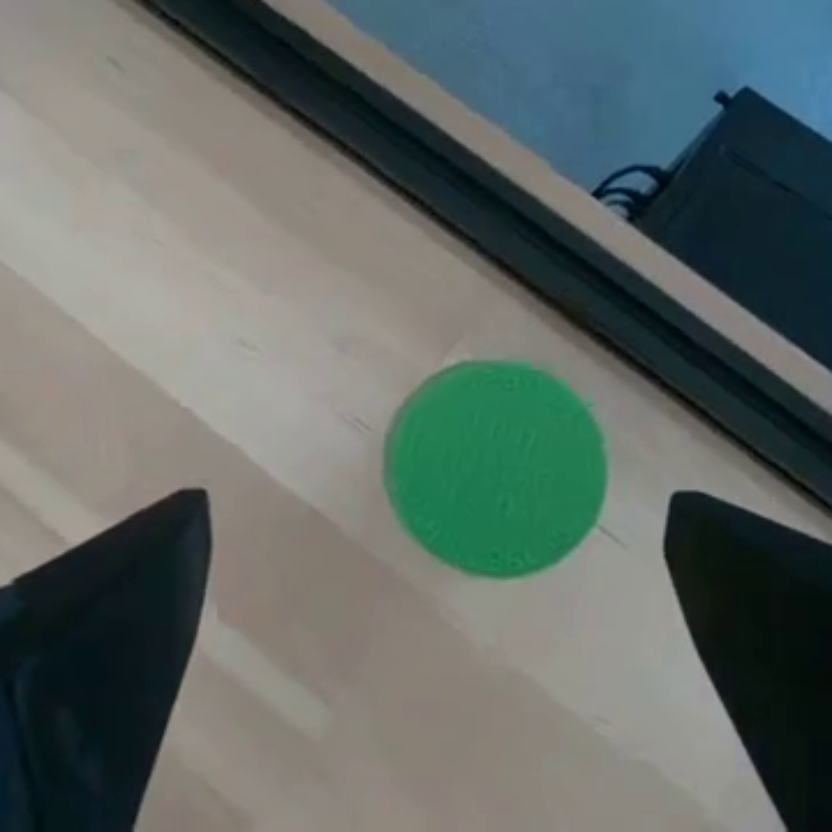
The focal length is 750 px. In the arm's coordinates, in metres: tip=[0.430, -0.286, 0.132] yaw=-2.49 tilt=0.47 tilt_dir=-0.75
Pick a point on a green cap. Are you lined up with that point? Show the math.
Green cap: pixel (498, 465)
Going straight down, the gripper lands at: (437, 529)
Gap right in the picture ≈ 0.011 m
Gap up in the picture ≈ 0.013 m
Picture right, in the arm's axes = (cos(yaw), sin(yaw)) = (cos(-2.49), sin(-2.49)) = (-0.795, -0.606)
Picture up, in the arm's axes = (-sin(yaw), cos(yaw)) = (0.606, -0.795)
Move = gap right * picture right + gap up * picture up = 0.011 * (-0.795, -0.606) + 0.013 * (0.606, -0.795) = (-0.001, -0.017) m
New position = tip + move = (0.430, -0.286) + (-0.001, -0.017) = (0.429, -0.303) m
Length of the move = sqrt((-0.001)^2 + (-0.017)^2) = 0.017 m
Lined up (within 0.02 m)? 0.017 < 0.02, so yes
